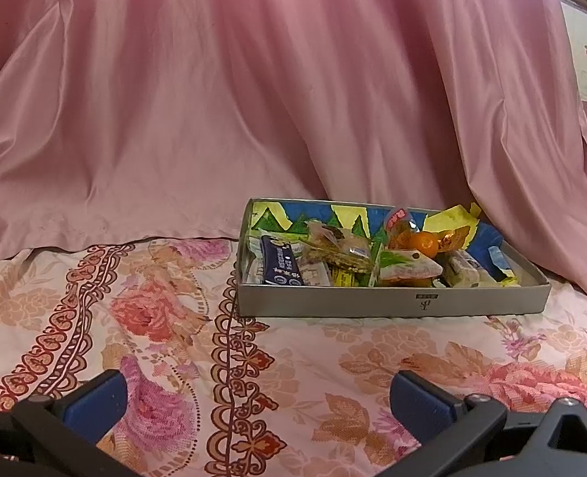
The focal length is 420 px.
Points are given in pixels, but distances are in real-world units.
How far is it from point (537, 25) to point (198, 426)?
2.388 ft

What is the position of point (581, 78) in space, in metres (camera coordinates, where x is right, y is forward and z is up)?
(0.644, 0.698, 0.367)

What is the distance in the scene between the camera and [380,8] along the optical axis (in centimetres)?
57.7

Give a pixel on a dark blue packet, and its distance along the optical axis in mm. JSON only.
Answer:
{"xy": [281, 267], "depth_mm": 414}

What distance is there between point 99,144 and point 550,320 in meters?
0.647

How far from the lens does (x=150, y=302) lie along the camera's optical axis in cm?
37.5

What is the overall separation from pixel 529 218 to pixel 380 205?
0.733 feet

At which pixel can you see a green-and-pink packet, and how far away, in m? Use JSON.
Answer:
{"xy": [409, 269], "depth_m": 0.423}

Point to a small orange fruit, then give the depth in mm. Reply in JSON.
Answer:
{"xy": [423, 241], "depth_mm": 433}

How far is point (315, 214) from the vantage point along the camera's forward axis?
1.948ft

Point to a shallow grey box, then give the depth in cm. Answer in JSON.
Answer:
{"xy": [395, 302], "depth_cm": 37.9}

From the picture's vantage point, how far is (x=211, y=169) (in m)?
0.633

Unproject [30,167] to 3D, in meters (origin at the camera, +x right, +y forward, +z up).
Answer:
(-0.373, 0.497, 0.110)

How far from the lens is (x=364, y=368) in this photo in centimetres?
31.6

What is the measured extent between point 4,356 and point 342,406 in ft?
0.892

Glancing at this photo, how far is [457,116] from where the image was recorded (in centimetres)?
54.5

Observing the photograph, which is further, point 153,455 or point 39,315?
point 39,315

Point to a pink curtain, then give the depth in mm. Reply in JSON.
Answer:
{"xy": [228, 83], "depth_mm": 641}

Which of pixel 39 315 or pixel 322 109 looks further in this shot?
pixel 322 109

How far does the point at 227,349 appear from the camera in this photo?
329mm

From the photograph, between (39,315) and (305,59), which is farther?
(305,59)

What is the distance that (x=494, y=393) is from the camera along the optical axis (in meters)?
0.279
